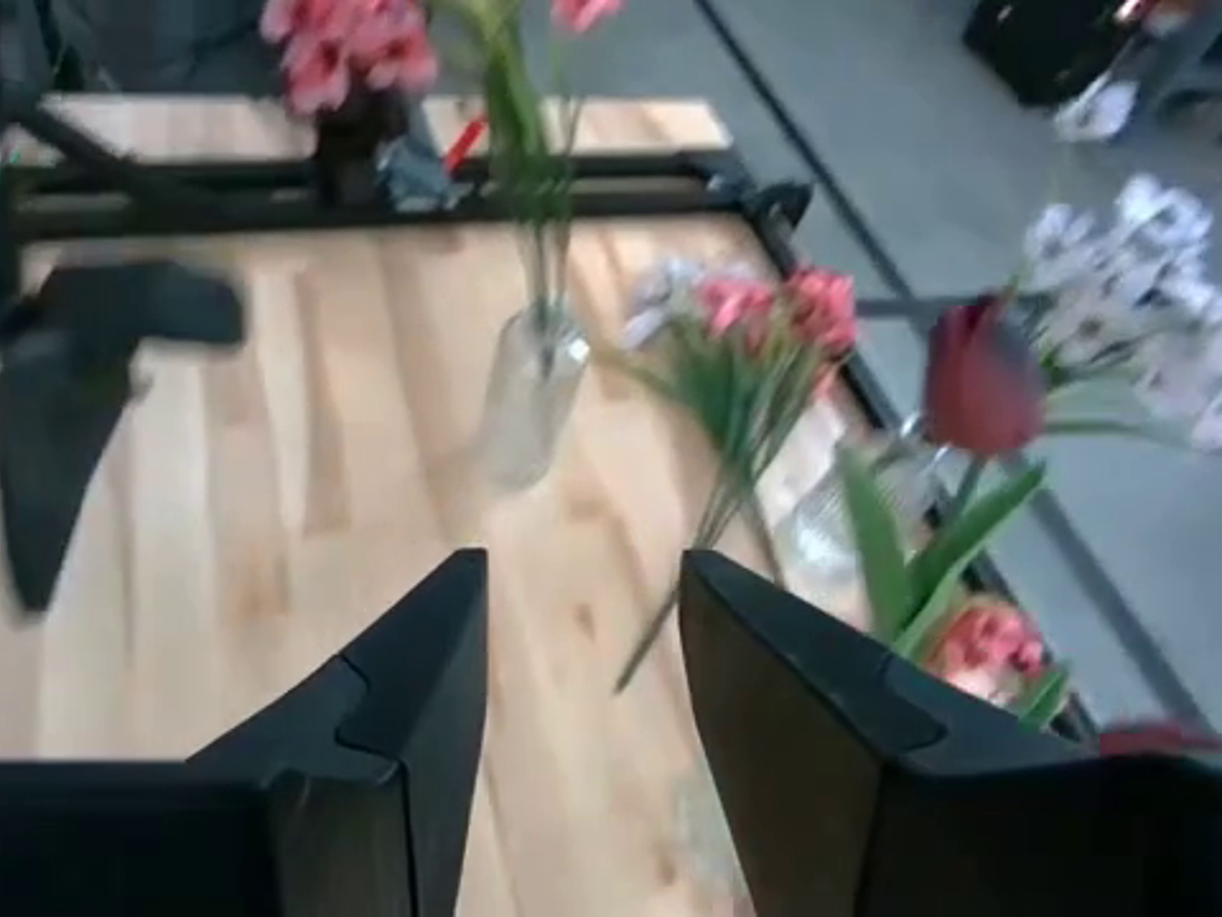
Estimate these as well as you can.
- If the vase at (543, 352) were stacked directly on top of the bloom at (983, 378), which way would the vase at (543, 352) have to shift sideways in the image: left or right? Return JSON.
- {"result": "right"}
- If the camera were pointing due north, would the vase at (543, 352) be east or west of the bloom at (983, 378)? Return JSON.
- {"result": "west"}
